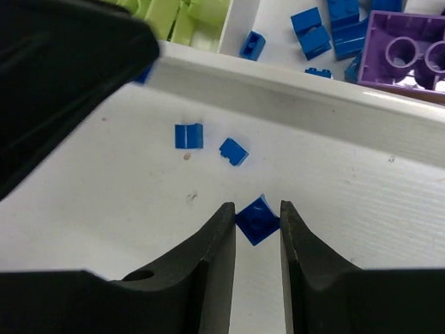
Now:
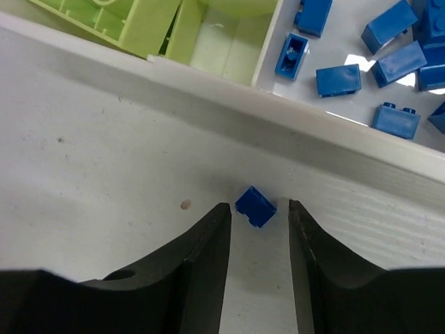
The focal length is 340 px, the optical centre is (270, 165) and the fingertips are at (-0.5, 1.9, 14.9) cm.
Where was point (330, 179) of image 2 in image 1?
[286, 129]
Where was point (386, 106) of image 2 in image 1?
[310, 69]
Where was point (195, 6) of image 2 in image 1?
[187, 20]
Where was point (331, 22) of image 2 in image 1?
[277, 23]
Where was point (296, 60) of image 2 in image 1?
[253, 48]
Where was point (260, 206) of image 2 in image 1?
[236, 150]
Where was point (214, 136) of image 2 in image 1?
[203, 104]
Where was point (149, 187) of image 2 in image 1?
[162, 146]
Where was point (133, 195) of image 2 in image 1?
[152, 153]
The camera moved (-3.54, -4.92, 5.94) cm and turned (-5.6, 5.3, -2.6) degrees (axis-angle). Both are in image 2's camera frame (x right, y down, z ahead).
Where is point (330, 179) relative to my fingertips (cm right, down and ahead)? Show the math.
In image 1: (286, 129)
Lens distortion: small
Corrected for the turn = (286, 129) rotated by (5.6, -5.3, 2.6) degrees = (257, 95)
Disparity in y = 95 - 179 = -84 px
Pixels from centre = 95 - 165 = -70 px
Depth = (focal length × move down - pixels from centre × move ahead) / disparity = (340 × (-4.92) - (-70) × 5.94) / (-84) = (-1672.8 - (-415.8)) / (-84) = -1257 / (-84) = 15.0 cm
Right of the camera = (x - centre x) × depth / focal length = (330 - 270) × 15.0 / 340 = 2.6 cm
Down from the camera = (y - centre y) × depth / focal length = (179 - 165) × 15.0 / 340 = 0.6 cm
Offset = (right, down, depth) - fingertips = (2.6, 0.6, 15.0) - (-0.5, 1.9, 14.9) = (3.1, -1.3, 0.1) cm
Is that point where the fingertips would close? maybe
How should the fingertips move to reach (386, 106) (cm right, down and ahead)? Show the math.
In image 1: (310, 69)
Lens distortion: small
Corrected for the turn = (310, 69) rotated by (5.6, -5.3, 2.6) degrees = (284, 34)
Disparity in x = 284 - 386 = -102 px
Pixels from centre = 284 - 270 = 14 px
Depth = (focal length × move right - pixels from centre × move ahead) / disparity = (340 × (-3.54) - 14 × 5.94) / (-102) = (-1203.6 - 83.16) / (-102) = -1286.76 / (-102) = 12.6 cm
Right of the camera = (x - centre x) × depth / focal length = (386 - 270) × 12.6 / 340 = 4.3 cm
Down from the camera = (y - centre y) × depth / focal length = (106 - 165) × 12.6 / 340 = -2.2 cm
Offset = (right, down, depth) - fingertips = (4.3, -2.2, 12.6) - (-0.5, 1.9, 14.9) = (4.8, -4.1, -2.3) cm
Is that point where the fingertips would close? no
